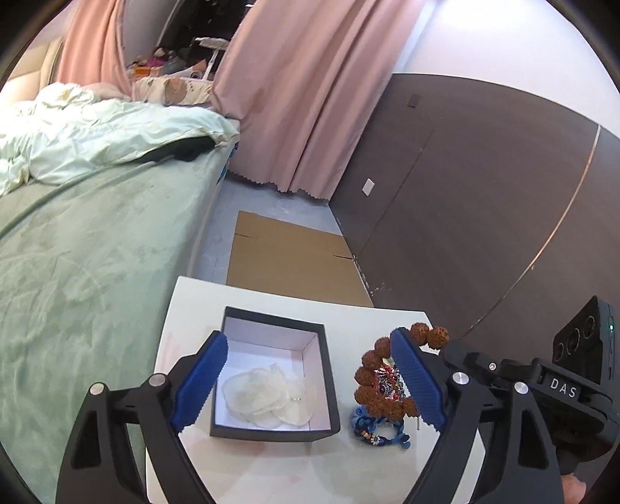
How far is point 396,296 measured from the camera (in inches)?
39.31

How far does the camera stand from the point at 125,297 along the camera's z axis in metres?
0.23

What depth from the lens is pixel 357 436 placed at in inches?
8.41

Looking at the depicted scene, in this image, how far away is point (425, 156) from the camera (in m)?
0.94

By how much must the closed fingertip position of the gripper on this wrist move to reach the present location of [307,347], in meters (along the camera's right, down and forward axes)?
(-0.003, 0.059, 0.133)

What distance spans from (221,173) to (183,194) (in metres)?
0.50

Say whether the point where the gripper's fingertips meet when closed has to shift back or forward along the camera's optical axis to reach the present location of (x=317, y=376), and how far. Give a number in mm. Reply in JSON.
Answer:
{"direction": "forward", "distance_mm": 92}

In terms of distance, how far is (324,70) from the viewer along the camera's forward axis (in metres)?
1.10

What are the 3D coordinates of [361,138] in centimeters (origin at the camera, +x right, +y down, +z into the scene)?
(37.1, -92.1, 152.4)

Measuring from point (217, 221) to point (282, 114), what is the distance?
2.536 ft

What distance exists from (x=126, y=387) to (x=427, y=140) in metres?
1.29

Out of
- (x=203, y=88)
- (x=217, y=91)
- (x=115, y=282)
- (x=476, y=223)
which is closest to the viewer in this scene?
(x=115, y=282)

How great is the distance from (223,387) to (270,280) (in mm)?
804

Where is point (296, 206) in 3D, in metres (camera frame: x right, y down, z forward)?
(-0.097, -0.422, 1.648)

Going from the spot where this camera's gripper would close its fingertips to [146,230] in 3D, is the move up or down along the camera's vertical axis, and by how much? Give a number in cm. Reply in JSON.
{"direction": "up", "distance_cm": 9.2}

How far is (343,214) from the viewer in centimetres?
160.9

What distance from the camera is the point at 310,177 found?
1628 mm

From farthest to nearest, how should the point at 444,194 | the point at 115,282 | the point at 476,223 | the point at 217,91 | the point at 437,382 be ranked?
the point at 217,91, the point at 444,194, the point at 476,223, the point at 115,282, the point at 437,382

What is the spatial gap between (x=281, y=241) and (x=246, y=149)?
71.6 cm

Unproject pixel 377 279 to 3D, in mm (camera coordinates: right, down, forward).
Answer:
(335, 68, 1150)

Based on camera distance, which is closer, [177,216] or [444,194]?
[177,216]

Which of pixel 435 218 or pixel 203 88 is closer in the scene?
pixel 435 218

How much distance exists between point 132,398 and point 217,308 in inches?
8.98

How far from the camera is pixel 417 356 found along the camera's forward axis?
0.289 ft

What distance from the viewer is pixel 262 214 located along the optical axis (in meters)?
1.38

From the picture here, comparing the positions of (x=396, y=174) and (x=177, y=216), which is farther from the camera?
(x=396, y=174)

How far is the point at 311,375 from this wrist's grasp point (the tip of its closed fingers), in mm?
134
